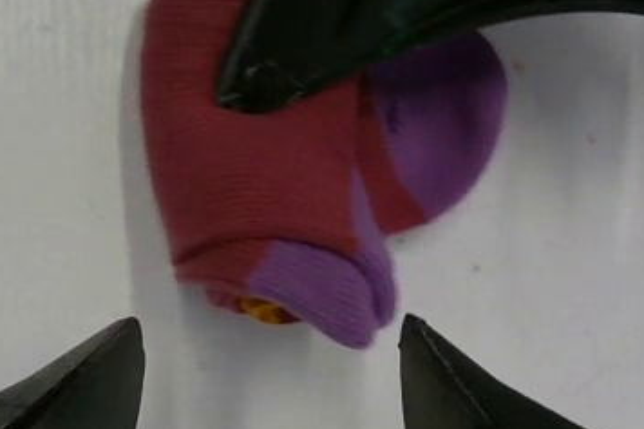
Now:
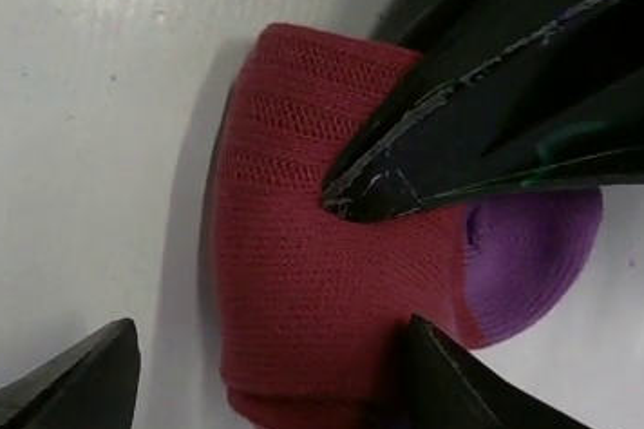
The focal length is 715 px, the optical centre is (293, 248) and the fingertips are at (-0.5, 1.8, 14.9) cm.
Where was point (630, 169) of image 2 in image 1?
[484, 16]
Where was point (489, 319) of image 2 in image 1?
[426, 197]
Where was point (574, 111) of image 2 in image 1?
out of view
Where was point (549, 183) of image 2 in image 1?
[410, 46]
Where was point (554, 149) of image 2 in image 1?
[403, 13]
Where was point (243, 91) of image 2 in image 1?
[147, 26]
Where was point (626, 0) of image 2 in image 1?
out of view
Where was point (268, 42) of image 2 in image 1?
out of view
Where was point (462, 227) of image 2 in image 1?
[380, 118]
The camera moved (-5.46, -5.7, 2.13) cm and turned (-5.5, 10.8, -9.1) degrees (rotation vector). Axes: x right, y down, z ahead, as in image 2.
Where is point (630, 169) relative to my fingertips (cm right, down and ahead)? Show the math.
In image 1: (484, 16)
Lens distortion: small
Corrected for the turn = (484, 16) rotated by (5.5, -10.8, 9.1) degrees = (389, -29)
Parallax in x = 389 - 630 = -241 px
Pixels from centre = 389 - 293 = 96 px
Depth = (focal length · move right - pixels from centre · move ahead) / parallax = (715 · (-5.46) - 96 · 2.13) / (-241) = (-3903.9 - 204.48) / (-241) = -4108.38 / (-241) = 17.0 cm
Right of the camera = (x - centre x) · depth / focal length = (630 - 293) · 17.0 / 715 = 8.0 cm
Down from the camera = (y - centre y) · depth / focal length = (169 - 248) · 17.0 / 715 = -1.9 cm
From the fingertips = (right, down, depth) - fingertips = (8.0, -1.9, 17.0) - (-0.5, 1.8, 14.9) = (8.5, -3.7, 2.1) cm
Between the fingers? no
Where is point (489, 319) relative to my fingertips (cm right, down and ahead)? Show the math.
In image 1: (426, 197)
Lens distortion: small
Corrected for the turn = (426, 197) rotated by (5.5, -10.8, 9.1) degrees = (303, 140)
Parallax in x = 303 - 489 = -186 px
Pixels from centre = 303 - 293 = 10 px
Depth = (focal length · move right - pixels from centre · move ahead) / parallax = (715 · (-5.46) - 10 · 2.13) / (-186) = (-3903.9 - 21.3) / (-186) = -3925.2 / (-186) = 21.1 cm
Right of the camera = (x - centre x) · depth / focal length = (489 - 293) · 21.1 / 715 = 5.8 cm
Down from the camera = (y - centre y) · depth / focal length = (319 - 248) · 21.1 / 715 = 2.1 cm
From the fingertips = (right, down, depth) - fingertips = (5.8, 2.1, 21.1) - (-0.5, 1.8, 14.9) = (6.3, 0.3, 6.2) cm
Between the fingers? no
